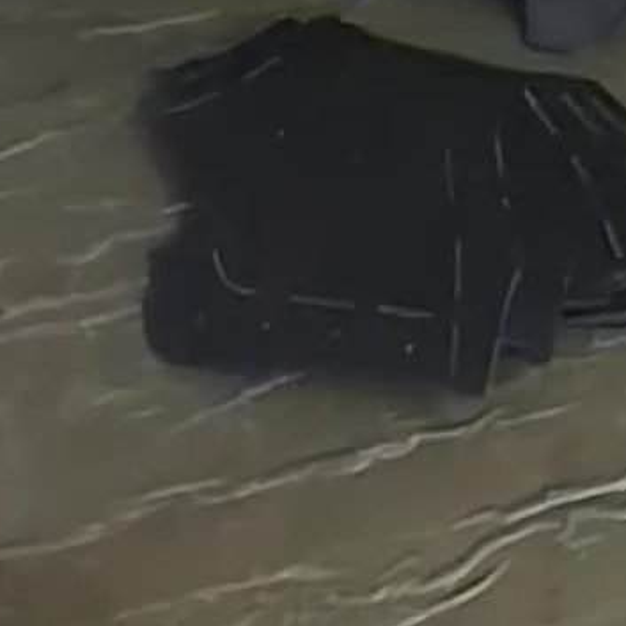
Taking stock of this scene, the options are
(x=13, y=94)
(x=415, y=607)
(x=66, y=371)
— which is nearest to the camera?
(x=415, y=607)

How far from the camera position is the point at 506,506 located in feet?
1.13

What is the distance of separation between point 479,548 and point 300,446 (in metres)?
0.06

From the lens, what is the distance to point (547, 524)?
0.34 m

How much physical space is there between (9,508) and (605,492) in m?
0.16

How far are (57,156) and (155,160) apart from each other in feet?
0.11

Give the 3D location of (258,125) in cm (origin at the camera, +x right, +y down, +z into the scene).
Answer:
(-1.7, -5.9, 39.6)

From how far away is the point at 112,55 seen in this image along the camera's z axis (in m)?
0.44

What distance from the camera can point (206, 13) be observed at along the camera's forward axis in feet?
1.49

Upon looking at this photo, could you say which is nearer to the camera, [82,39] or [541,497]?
[541,497]

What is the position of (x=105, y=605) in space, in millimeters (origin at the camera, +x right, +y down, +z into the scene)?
(-51, 73, 332)

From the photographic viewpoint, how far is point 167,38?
0.45 meters

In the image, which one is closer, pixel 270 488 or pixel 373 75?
pixel 270 488

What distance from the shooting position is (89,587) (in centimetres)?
33.4

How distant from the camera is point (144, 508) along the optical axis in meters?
0.35

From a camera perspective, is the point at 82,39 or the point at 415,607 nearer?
the point at 415,607

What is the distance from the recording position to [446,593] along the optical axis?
1.086 ft

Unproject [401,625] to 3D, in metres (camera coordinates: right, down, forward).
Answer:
(0.023, 0.078, 0.326)

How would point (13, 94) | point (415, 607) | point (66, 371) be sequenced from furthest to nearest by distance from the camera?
point (13, 94), point (66, 371), point (415, 607)

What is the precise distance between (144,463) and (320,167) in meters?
0.10

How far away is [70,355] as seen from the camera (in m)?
0.37

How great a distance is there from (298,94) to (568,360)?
0.12 meters

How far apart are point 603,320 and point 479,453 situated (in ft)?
0.18
